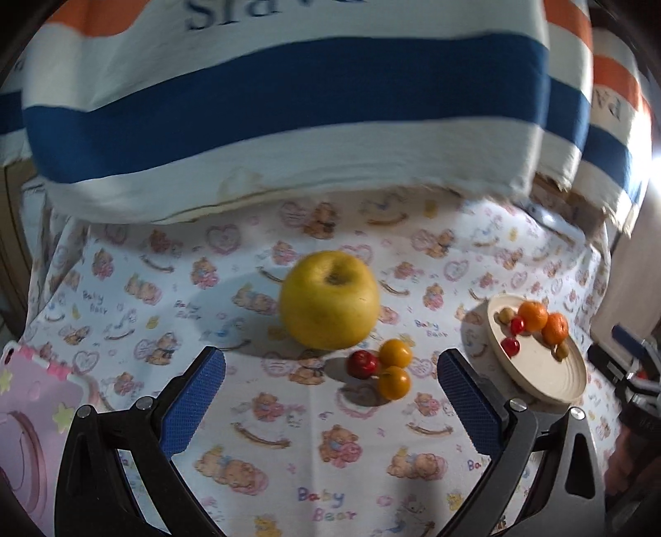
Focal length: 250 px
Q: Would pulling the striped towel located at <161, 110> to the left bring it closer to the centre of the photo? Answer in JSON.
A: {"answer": "no"}
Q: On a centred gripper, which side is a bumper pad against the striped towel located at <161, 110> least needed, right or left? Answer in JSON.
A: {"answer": "right"}
